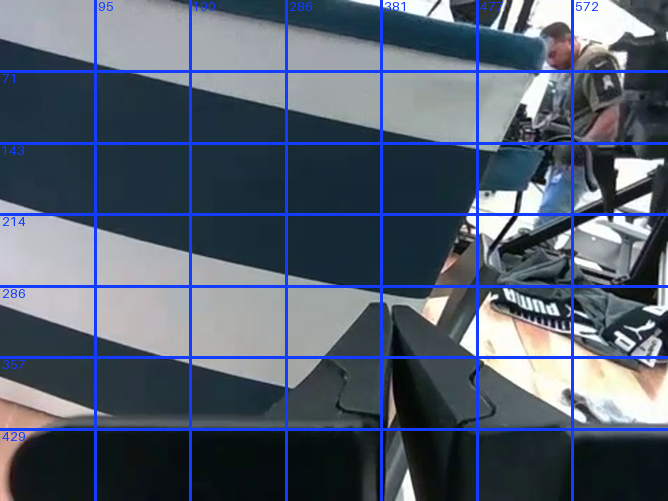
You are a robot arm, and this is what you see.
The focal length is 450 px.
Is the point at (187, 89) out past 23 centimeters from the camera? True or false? False.
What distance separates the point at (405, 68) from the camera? 15.3 centimeters.
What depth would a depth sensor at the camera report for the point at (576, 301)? 59.5 centimeters.
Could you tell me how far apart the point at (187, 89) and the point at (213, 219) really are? 5.2 centimeters.
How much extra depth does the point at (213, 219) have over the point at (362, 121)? 2.7 centimeters.
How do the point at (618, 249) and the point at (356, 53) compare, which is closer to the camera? The point at (356, 53).
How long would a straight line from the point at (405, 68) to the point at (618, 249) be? 76.4 centimeters.
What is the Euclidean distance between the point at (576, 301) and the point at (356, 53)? 56.5 centimeters.
